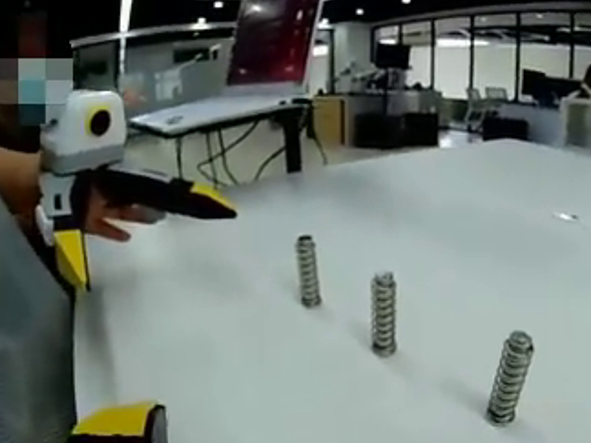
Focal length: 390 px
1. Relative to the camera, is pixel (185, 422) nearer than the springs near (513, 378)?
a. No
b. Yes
a. No
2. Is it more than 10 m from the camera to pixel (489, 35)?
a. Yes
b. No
b. No
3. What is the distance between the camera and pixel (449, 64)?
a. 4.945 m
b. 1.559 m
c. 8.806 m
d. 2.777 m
a. 4.945 m
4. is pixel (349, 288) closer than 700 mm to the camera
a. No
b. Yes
b. Yes
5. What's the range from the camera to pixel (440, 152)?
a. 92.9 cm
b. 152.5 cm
a. 92.9 cm
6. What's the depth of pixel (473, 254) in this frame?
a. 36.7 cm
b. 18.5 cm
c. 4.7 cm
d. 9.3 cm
a. 36.7 cm
